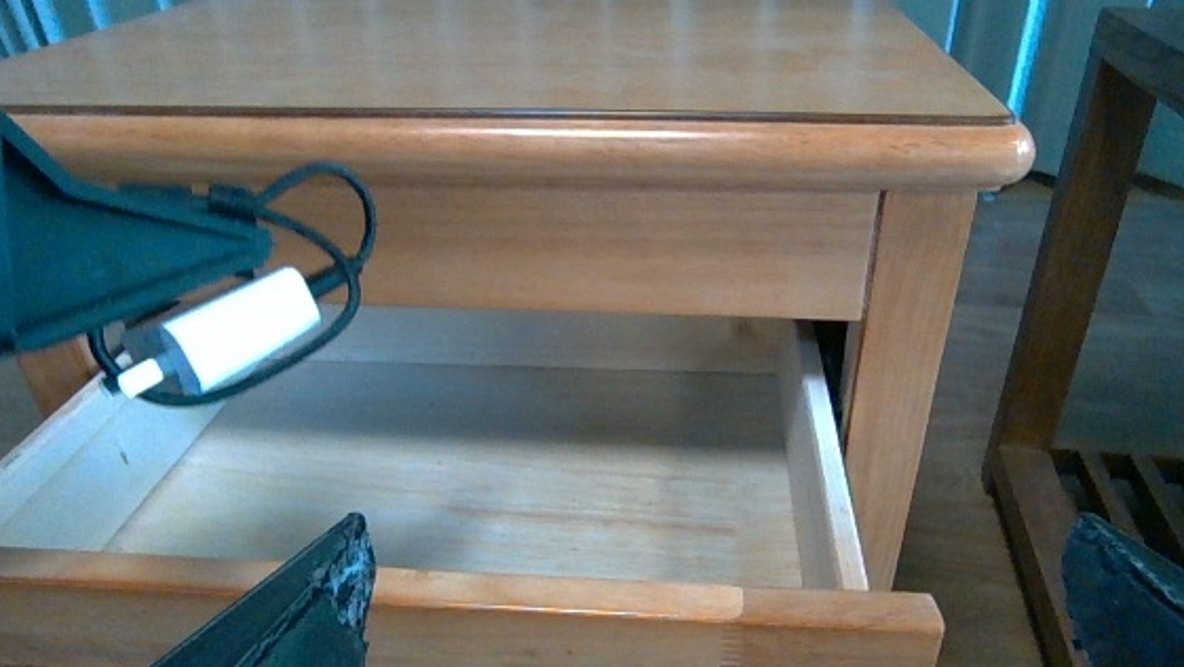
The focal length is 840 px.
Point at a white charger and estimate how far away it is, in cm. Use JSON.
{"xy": [203, 347], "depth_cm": 20.9}
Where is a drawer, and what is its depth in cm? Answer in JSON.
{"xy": [629, 632], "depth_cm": 24.1}
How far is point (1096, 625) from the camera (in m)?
0.093
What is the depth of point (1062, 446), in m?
0.839
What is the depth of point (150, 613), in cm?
25.3
